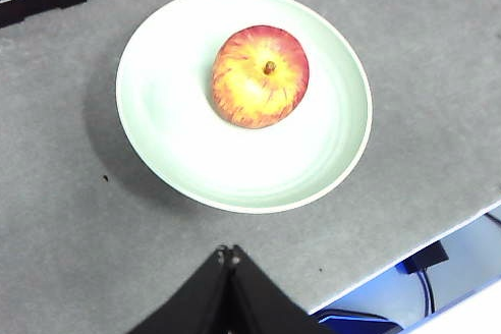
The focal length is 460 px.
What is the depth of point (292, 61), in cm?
33.8
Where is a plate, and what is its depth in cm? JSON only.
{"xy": [276, 167], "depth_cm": 35.8}
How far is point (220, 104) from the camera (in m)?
0.349
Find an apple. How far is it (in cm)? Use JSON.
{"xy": [260, 69], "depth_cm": 33.1}
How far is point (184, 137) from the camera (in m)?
0.360
